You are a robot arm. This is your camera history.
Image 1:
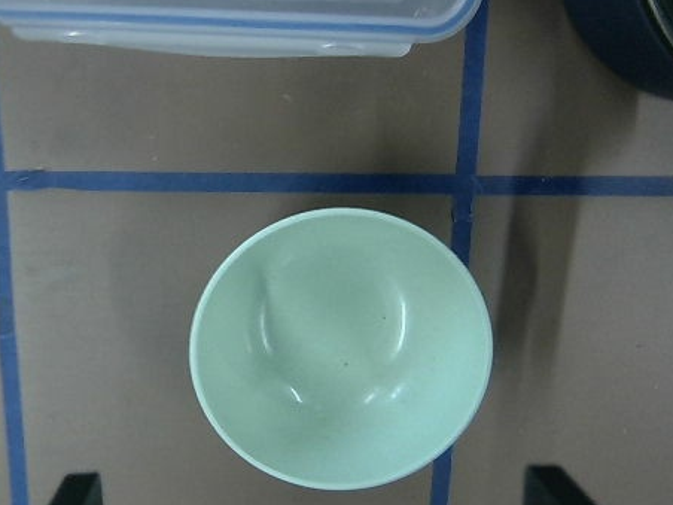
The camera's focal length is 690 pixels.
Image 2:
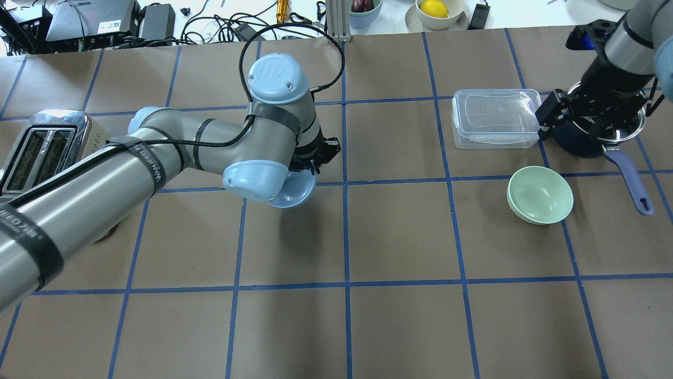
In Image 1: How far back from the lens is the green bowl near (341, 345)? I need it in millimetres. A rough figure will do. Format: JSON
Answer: {"estimate_mm": 361}
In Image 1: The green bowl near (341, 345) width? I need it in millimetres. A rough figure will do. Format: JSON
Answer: {"estimate_mm": 133}
